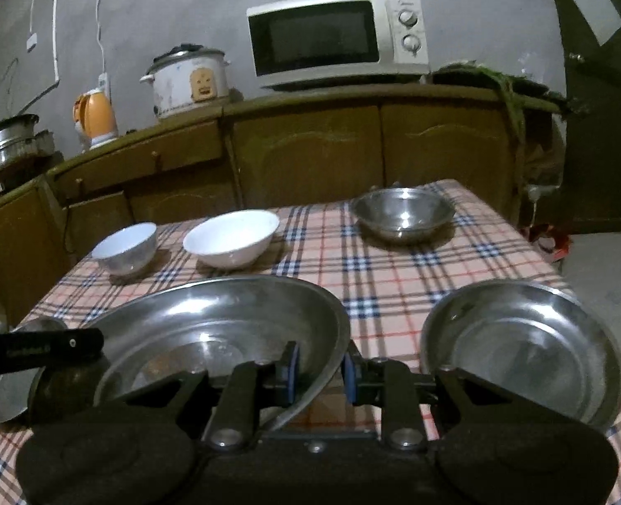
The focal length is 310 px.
<question>depth from camera for the spot at pixel (x=345, y=437)
I need it in cm. Leave out the unit.</question>
<answer>5.4</answer>
<question>Work out how far the spot at pixel (x=283, y=165) is from the camera's viewpoint. I need it in cm. Leave out the unit.</question>
<answer>76.9</answer>
<question>what depth is the spot at pixel (x=546, y=232) at
I need it in cm. Leave out the unit.</question>
<answer>90.4</answer>
<question>Pick the nearer of the spot at pixel (x=457, y=105) and the spot at pixel (x=552, y=297).</question>
<answer>spot at pixel (x=552, y=297)</answer>
<question>From the camera's point of view, which is nearer: the spot at pixel (x=246, y=185) or the spot at pixel (x=281, y=99)?</question>
<answer>spot at pixel (x=281, y=99)</answer>
